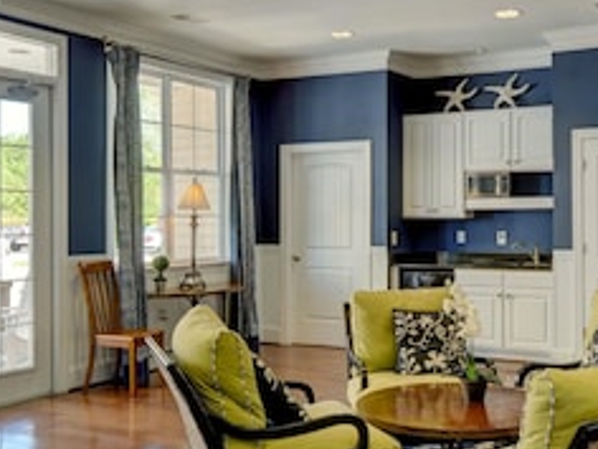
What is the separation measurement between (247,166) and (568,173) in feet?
10.5

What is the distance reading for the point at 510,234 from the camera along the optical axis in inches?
314

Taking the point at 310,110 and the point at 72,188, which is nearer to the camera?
the point at 72,188

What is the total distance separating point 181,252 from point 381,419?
4.79m

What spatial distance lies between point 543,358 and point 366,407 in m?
4.14

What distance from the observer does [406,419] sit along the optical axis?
3.24 m

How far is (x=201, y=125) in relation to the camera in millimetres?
8077

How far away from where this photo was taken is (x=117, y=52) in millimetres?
6745

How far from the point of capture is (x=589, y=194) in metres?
6.76

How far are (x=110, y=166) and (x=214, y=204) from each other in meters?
1.67

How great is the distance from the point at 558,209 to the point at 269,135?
10.5 feet

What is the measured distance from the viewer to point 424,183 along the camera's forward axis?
818cm

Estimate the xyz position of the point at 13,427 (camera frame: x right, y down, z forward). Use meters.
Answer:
(-1.79, 1.29, 5.31)

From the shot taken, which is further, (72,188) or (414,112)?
(414,112)

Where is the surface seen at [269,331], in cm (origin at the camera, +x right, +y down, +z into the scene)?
(-28, 114, 869)

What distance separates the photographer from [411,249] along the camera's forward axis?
8.37 m

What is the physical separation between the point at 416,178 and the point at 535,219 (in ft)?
4.16

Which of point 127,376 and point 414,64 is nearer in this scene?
point 127,376

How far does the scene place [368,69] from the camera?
8025mm

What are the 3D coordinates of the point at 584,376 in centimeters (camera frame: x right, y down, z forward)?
(76, 40, 207)

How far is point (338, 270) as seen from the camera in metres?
8.28
